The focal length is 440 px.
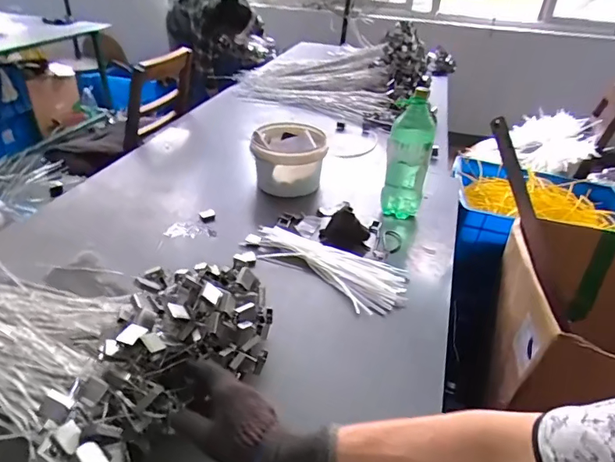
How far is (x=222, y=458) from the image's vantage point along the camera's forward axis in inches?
19.49

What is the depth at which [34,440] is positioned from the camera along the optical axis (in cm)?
54.3

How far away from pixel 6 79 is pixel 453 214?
2095mm

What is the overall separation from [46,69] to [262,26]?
3.703ft

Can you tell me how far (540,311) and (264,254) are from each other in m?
0.566

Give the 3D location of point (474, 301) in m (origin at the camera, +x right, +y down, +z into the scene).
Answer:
(0.412, 0.174, 1.090)

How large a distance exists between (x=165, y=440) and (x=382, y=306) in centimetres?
44.9

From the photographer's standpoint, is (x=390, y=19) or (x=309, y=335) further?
(x=390, y=19)

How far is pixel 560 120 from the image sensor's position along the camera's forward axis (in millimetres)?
1398

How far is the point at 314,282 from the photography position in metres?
0.896

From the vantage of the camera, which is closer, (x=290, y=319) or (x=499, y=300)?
(x=290, y=319)

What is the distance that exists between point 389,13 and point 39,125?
72.23 inches

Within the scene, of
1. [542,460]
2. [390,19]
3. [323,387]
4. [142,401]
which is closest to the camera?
[542,460]

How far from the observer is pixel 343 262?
36.37 inches

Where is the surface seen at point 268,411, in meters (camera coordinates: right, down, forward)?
(-0.048, 0.220, 0.540)

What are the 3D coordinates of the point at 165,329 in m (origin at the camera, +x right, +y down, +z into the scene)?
(-0.217, 0.151, 0.678)

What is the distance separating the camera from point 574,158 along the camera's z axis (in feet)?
4.104

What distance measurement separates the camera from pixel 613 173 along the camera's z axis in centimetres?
169.4

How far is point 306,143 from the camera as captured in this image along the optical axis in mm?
1154

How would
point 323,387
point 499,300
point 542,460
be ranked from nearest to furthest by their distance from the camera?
point 542,460 < point 323,387 < point 499,300

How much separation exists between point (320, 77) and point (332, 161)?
566 mm

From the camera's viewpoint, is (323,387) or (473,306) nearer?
(323,387)

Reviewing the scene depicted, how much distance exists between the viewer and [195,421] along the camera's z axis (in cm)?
52.6
